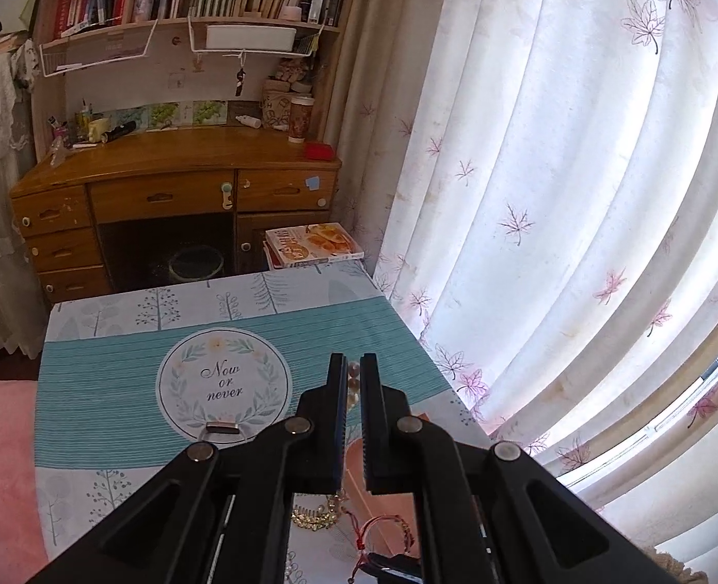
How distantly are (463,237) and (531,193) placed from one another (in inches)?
8.42

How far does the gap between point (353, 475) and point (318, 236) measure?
728 mm

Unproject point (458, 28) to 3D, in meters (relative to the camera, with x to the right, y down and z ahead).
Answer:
(0.220, -0.567, 0.485)

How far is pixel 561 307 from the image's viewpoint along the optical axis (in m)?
0.41

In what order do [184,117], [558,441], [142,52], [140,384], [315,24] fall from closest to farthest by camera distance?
[140,384], [558,441], [142,52], [315,24], [184,117]

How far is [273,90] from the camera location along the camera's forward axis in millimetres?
1097

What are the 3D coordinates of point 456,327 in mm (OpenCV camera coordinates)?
(207, 78, 652)

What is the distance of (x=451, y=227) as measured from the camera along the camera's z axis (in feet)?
2.16

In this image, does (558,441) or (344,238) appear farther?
(344,238)

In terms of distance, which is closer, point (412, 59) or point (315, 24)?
point (412, 59)

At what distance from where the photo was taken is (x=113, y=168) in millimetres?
707

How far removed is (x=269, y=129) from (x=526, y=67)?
1.09 meters

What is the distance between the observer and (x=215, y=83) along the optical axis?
1.04 m

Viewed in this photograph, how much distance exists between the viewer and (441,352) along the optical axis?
2.328ft

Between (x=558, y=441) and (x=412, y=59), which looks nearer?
(x=558, y=441)

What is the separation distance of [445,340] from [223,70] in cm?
134.2

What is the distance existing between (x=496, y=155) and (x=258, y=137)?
0.91 m

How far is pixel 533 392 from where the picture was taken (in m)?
0.47

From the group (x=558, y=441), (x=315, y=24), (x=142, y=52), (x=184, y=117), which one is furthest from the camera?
(x=184, y=117)

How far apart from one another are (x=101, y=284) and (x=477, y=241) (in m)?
1.20

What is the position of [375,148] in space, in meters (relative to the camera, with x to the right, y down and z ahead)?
(0.050, -0.437, 0.897)

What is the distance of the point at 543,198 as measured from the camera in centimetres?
42.2

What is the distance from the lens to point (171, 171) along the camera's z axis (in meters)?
0.78
